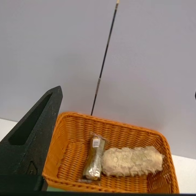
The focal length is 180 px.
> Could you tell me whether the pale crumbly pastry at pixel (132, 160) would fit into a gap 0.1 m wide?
yes
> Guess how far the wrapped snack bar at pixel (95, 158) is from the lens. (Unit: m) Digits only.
0.415
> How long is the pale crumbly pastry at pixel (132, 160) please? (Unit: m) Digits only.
0.144
